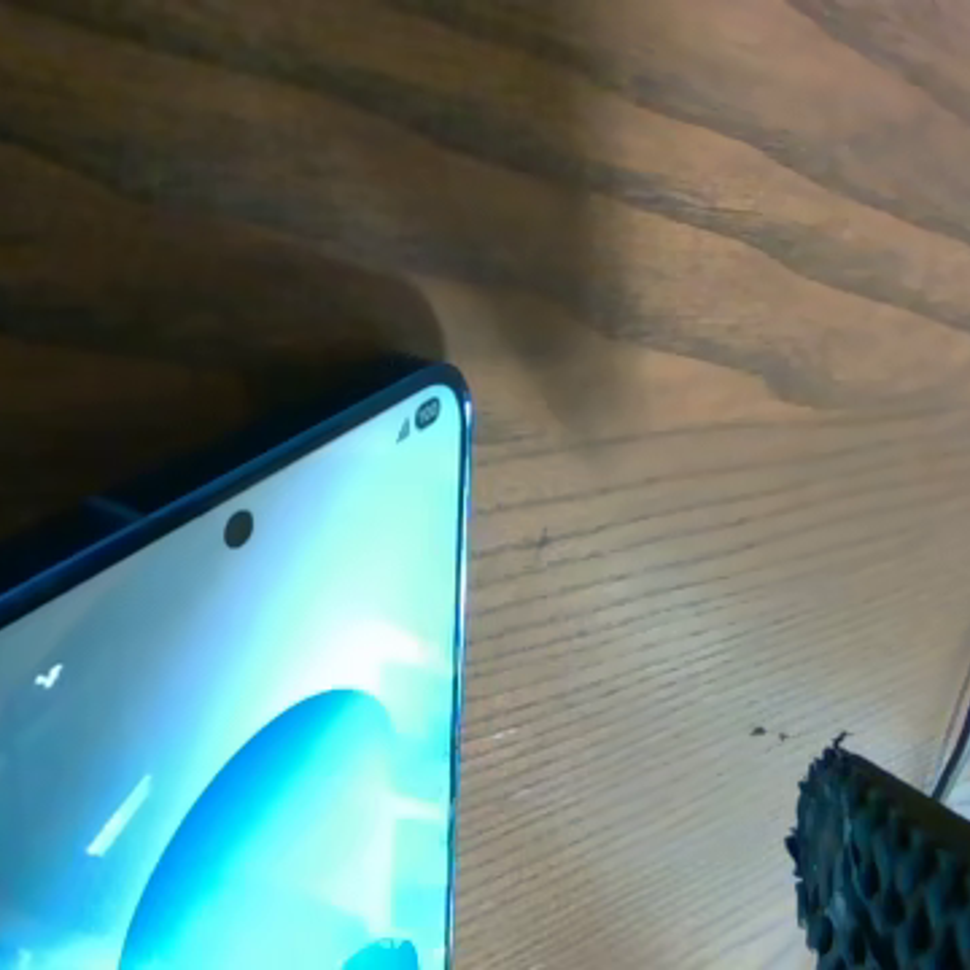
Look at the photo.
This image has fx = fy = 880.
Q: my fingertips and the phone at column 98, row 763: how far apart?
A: That's about 3 cm.
